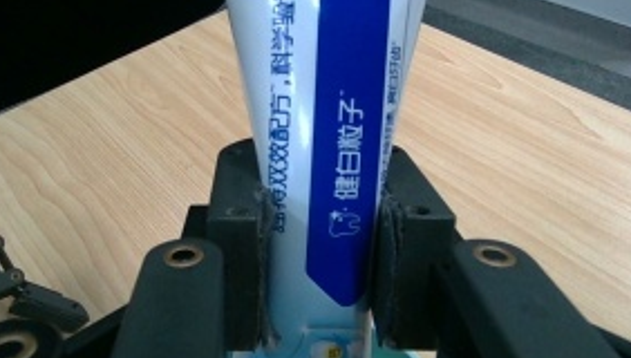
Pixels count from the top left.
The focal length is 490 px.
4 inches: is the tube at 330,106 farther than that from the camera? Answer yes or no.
no
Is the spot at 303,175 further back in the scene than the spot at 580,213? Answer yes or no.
no
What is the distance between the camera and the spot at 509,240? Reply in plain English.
It's 12.7 inches away.
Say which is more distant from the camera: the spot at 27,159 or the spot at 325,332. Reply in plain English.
That would be the spot at 27,159.
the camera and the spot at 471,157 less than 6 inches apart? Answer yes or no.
no
